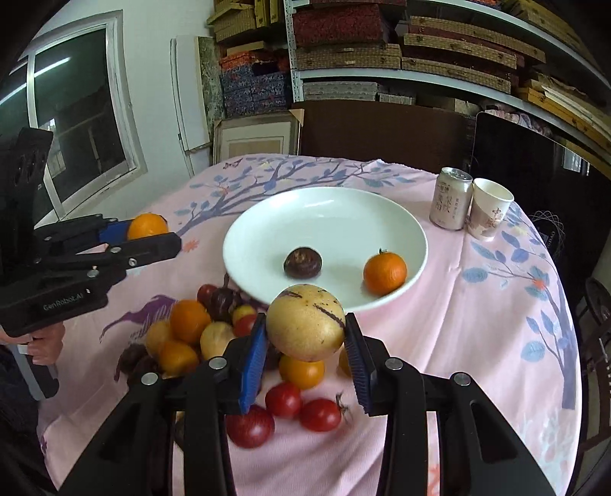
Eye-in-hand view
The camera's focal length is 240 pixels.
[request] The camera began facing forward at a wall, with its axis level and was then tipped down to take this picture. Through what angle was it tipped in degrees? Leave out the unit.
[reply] 39
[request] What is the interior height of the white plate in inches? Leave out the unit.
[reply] 1.2
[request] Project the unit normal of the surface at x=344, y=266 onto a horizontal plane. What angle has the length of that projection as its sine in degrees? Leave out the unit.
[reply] 1
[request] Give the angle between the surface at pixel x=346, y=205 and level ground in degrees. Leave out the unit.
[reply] 28
